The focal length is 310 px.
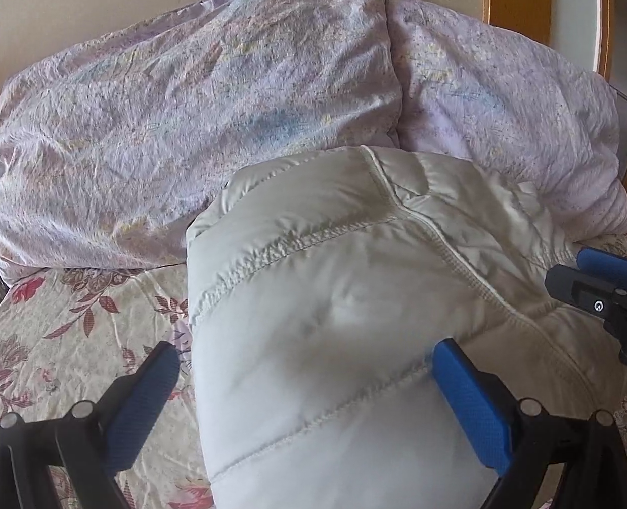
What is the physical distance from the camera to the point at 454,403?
90mm

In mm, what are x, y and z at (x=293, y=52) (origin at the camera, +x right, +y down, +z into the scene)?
(-20, -217, 279)

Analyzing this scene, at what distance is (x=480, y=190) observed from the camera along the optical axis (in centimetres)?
20.9

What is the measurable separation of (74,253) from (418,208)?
15.13 inches

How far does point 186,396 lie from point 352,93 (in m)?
0.333

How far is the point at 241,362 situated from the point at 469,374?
10.6cm

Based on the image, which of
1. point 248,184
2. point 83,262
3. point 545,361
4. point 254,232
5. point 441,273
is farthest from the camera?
point 83,262

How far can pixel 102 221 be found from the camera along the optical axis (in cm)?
29.6

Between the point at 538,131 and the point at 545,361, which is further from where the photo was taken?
the point at 538,131

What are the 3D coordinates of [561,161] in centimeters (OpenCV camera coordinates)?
(35.6, -13.4, 32.1)

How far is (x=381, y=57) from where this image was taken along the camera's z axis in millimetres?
293

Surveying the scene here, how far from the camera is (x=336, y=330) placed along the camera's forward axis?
139 mm

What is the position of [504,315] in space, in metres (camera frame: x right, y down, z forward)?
(0.097, 0.031, 0.132)

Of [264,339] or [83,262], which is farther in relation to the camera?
[83,262]

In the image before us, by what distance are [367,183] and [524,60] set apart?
36.4 cm

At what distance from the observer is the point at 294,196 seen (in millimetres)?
199

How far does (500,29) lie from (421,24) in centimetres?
13.6

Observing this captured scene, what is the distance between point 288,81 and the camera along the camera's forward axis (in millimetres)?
286

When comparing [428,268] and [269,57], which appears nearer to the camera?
[428,268]

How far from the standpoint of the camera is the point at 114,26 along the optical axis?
0.306m

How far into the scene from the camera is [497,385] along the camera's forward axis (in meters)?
0.076

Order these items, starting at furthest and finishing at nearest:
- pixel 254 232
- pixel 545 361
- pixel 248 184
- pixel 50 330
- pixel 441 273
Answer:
pixel 50 330 > pixel 248 184 > pixel 254 232 > pixel 441 273 > pixel 545 361

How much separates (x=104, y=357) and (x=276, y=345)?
217 millimetres
